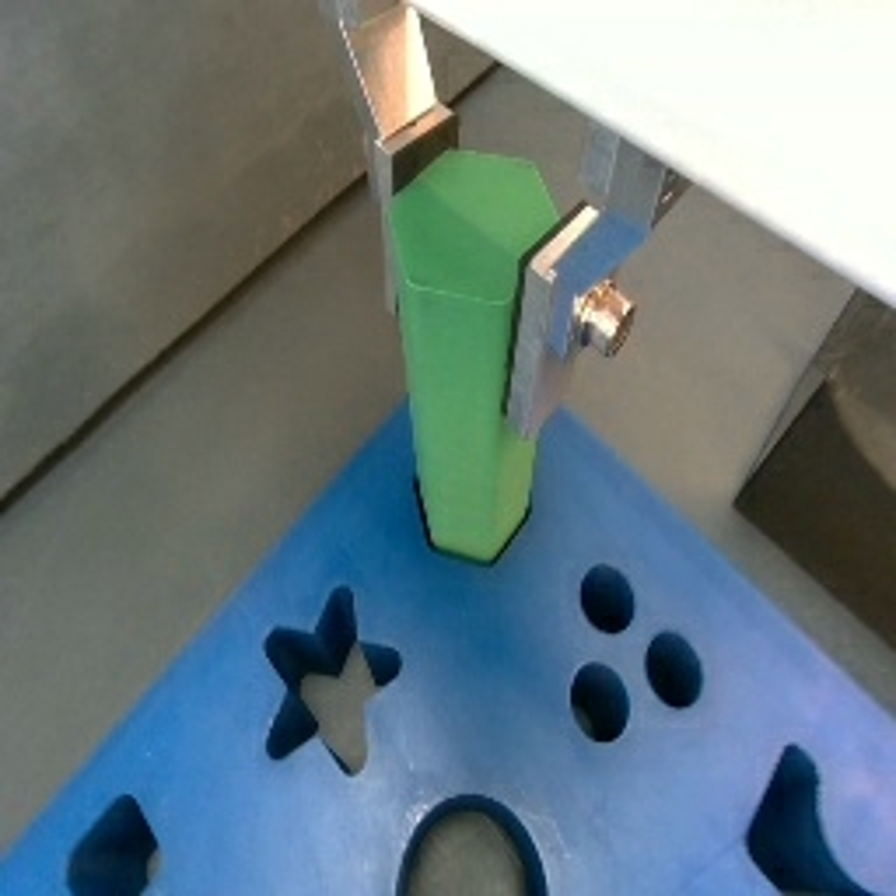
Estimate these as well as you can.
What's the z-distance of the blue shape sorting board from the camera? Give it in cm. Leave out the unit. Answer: 18.5
